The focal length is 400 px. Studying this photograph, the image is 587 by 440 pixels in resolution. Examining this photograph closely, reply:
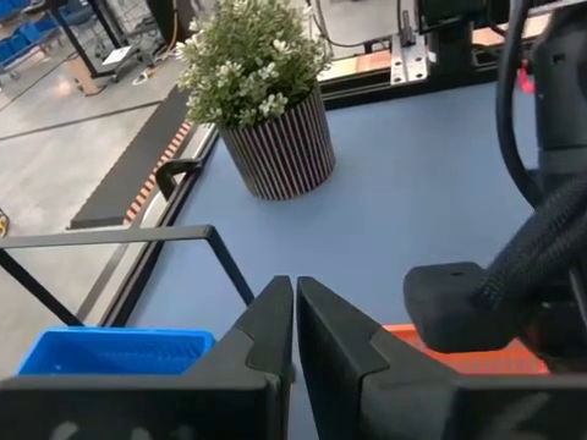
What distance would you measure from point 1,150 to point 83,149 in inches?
41.85

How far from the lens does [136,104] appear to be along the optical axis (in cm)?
301.8

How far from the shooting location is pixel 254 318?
0.078m

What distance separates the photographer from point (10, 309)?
1.675 meters

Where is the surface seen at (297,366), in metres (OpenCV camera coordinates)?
(0.003, 0.130, 0.353)

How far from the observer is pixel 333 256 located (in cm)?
43.5

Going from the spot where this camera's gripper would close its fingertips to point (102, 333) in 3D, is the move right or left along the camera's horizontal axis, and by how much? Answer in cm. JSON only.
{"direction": "left", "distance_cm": 14.9}

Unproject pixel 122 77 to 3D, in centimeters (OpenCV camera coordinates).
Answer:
(-161.4, -134.9, 360.9)

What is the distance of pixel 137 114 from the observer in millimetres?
2871

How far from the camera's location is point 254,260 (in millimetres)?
456

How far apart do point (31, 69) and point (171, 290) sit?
4990 mm

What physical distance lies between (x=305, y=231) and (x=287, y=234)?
2.1cm

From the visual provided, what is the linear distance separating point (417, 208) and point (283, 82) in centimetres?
20.1

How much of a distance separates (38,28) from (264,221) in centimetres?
461.2

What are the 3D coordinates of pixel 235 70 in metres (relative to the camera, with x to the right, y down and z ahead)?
(-0.057, -0.146, 0.384)

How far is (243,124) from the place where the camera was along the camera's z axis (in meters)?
0.421

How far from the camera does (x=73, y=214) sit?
2.114 metres

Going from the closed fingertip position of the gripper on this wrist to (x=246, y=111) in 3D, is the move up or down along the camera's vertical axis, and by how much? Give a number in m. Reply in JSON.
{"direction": "up", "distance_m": 0.133}

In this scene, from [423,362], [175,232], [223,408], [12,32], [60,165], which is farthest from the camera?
[12,32]

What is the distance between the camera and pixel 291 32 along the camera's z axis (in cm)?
40.0

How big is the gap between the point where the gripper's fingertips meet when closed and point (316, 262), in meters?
0.326

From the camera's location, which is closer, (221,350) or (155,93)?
(221,350)

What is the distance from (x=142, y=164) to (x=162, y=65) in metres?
1.732

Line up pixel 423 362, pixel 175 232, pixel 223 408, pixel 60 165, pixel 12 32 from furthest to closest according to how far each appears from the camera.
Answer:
1. pixel 12 32
2. pixel 60 165
3. pixel 175 232
4. pixel 423 362
5. pixel 223 408

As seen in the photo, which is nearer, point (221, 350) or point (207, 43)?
point (221, 350)

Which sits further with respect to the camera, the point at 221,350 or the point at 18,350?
the point at 18,350

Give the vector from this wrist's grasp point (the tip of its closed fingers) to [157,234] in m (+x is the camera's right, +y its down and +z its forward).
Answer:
(-0.087, -0.011, 0.135)
